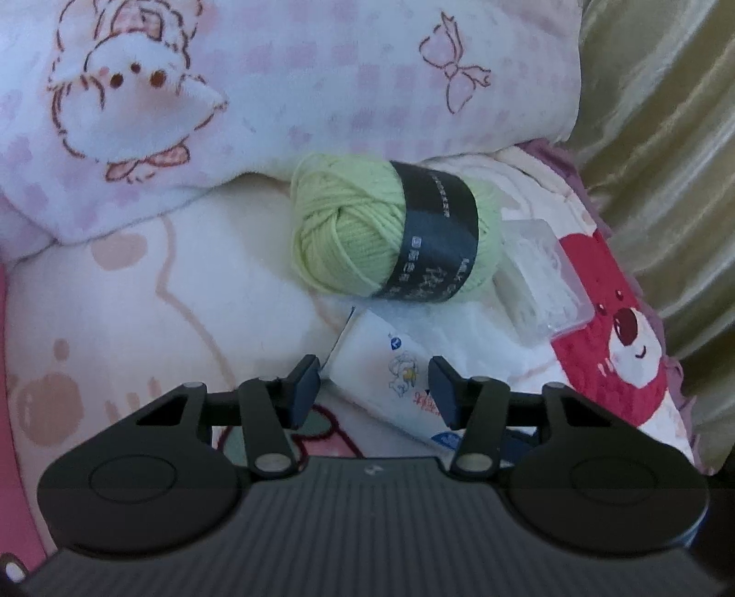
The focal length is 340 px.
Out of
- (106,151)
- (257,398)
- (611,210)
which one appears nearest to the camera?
(257,398)

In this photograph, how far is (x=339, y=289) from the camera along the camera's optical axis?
0.164 metres

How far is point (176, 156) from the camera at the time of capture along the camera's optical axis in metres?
0.153

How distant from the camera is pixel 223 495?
0.159 ft

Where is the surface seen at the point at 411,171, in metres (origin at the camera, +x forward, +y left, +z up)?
(0.155, -0.019, 0.051)

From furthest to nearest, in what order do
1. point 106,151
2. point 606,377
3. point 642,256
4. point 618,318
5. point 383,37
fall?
point 642,256 → point 618,318 → point 606,377 → point 383,37 → point 106,151

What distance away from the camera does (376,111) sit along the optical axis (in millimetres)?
202

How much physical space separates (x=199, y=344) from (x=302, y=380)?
69mm

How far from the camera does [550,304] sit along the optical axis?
20.6 centimetres

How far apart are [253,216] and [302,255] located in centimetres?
4.8

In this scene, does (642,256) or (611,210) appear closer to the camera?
(642,256)

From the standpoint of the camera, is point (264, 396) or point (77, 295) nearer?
point (264, 396)

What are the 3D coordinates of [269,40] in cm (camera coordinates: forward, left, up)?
(14.6, 5.4, 13.1)

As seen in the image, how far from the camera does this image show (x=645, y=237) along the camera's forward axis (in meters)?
0.468

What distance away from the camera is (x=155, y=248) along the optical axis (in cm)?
16.1

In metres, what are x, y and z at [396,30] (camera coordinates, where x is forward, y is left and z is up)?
(0.173, -0.017, 0.158)

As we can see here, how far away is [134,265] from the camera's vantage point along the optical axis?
15.3cm

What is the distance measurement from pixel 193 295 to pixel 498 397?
0.482ft

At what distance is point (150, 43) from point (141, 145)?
0.180ft

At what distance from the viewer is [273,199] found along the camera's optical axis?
0.198 meters

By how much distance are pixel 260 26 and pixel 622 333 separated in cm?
35.8

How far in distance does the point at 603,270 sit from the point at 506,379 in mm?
184

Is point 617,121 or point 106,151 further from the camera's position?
point 617,121
